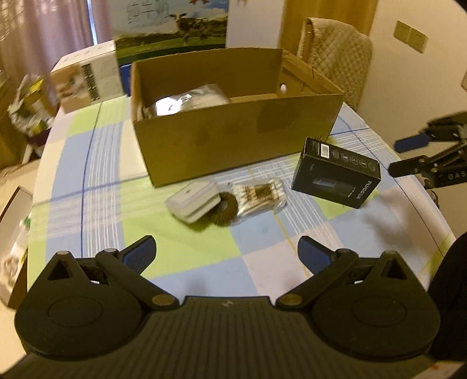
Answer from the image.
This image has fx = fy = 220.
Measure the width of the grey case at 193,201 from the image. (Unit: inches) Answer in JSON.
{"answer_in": 2.7}

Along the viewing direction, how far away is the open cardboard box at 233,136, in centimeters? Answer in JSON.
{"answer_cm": 30.3}

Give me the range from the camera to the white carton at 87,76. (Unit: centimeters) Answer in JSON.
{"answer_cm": 40.2}

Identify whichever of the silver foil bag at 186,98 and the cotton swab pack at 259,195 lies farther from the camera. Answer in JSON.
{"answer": "silver foil bag"}

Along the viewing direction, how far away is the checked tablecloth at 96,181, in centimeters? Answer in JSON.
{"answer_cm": 33.1}

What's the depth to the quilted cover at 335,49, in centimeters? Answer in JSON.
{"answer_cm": 68.1}

